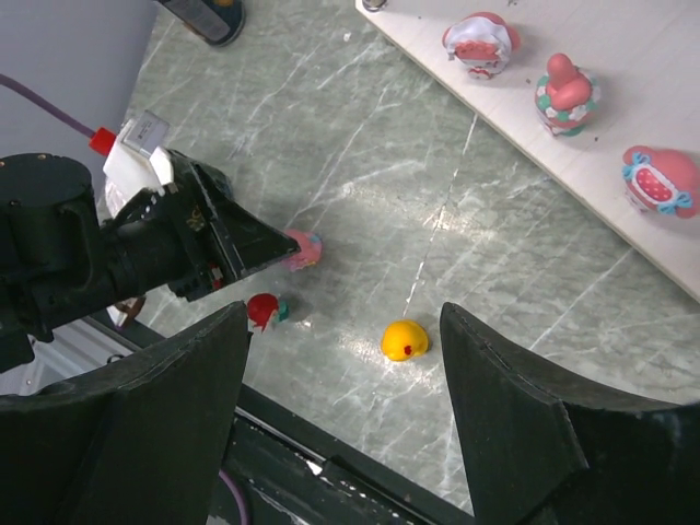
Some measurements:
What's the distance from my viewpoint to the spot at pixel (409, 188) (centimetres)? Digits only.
46
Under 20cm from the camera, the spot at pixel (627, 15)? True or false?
false
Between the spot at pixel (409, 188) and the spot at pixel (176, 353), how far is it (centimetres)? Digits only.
39
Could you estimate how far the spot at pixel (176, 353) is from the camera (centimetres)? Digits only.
10
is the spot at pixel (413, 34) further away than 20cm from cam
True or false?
true
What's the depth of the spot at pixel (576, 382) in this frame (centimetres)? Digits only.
8
